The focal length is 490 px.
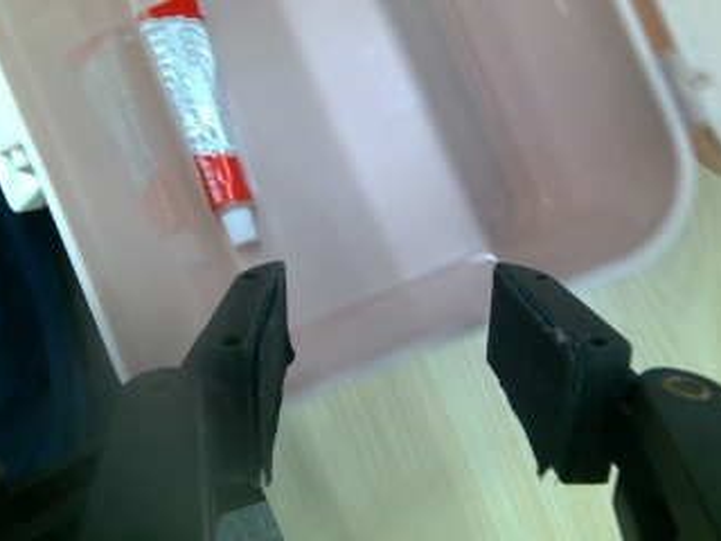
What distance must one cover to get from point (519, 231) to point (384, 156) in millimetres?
78

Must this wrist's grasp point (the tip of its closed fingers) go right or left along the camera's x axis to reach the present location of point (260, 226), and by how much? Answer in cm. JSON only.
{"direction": "left", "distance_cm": 5.8}

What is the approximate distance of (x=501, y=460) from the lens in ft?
0.86

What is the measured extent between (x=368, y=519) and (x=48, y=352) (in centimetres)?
21.9

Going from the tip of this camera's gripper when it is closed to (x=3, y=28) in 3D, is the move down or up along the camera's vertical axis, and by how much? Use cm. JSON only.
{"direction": "up", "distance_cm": 7.6}

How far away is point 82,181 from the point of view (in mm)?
146

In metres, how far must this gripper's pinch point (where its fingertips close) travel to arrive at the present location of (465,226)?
0.15

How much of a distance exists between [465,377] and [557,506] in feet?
0.28

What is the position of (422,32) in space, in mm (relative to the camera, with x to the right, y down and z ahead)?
(31, -121, 249)

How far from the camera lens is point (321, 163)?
255 mm

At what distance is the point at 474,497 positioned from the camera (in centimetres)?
26.3

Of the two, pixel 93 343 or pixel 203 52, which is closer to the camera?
pixel 203 52

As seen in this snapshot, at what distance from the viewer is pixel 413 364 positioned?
259mm

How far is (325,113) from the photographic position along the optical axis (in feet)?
0.83

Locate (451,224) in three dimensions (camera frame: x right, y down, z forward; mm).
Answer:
(47, -24, 253)

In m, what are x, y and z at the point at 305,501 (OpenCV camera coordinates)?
(-0.030, 0.127, 0.267)

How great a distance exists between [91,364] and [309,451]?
16.1 centimetres

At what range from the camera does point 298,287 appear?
10.14 inches

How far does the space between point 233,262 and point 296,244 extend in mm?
34

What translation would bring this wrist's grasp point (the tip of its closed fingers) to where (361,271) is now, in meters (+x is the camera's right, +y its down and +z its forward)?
(-0.005, -0.006, 0.144)

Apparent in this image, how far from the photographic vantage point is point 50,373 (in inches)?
11.84

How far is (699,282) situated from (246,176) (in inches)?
9.28

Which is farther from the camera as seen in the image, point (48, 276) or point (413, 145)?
point (48, 276)

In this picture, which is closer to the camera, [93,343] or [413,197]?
[413,197]

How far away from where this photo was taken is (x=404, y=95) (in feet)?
0.82
